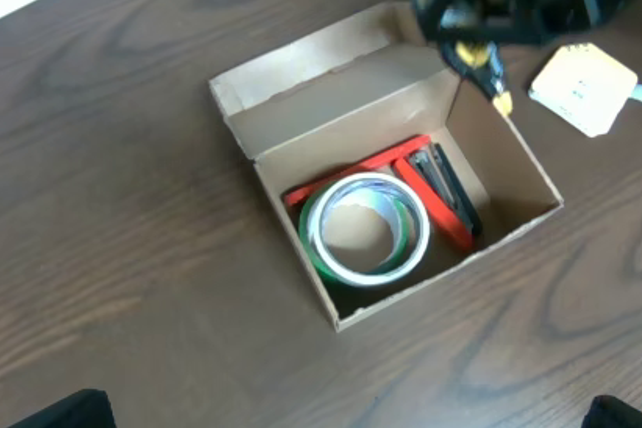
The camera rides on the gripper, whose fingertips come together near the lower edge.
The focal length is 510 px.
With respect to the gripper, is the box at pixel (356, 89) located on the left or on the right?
Should be right.

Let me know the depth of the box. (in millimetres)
The box sits about 427 millimeters away.

